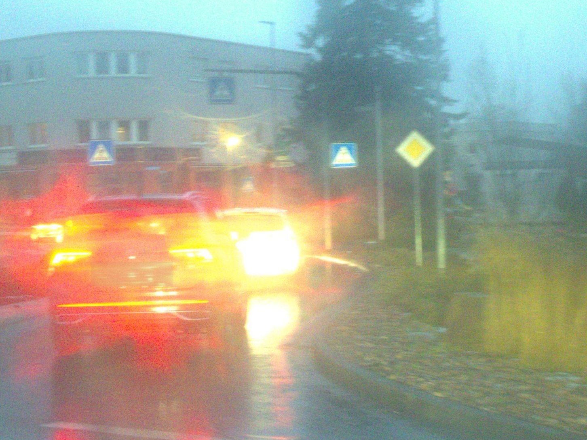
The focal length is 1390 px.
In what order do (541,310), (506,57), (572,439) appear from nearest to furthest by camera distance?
(572,439) < (541,310) < (506,57)

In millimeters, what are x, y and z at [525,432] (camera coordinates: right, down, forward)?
(1429, 1298, 8498)

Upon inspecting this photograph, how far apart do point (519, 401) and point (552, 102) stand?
19.3m

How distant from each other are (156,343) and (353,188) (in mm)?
30047

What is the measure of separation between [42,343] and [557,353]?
4.93 m

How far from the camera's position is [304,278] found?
79.4 feet

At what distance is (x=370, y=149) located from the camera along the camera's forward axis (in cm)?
4297

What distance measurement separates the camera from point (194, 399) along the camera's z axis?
1322cm

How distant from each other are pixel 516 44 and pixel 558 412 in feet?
66.6

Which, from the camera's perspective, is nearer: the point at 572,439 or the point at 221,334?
the point at 572,439

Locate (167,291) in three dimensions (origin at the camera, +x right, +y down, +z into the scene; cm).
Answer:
(-120, 68, 1323)

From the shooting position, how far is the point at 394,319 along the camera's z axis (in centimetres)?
1615

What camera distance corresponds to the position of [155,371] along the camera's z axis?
13171 mm

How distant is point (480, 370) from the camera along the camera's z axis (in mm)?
11490

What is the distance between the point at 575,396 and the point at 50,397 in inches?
215

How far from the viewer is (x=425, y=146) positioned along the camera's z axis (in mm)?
29053

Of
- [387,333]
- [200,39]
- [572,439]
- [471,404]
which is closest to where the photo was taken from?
[572,439]

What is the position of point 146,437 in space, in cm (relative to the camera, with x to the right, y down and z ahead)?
(-140, 206, 1326)

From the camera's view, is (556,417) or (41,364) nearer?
(556,417)

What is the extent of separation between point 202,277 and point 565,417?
524 cm

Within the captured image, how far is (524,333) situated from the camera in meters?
12.4

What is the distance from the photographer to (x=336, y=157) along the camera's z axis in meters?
43.0

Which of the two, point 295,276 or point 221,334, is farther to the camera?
point 295,276
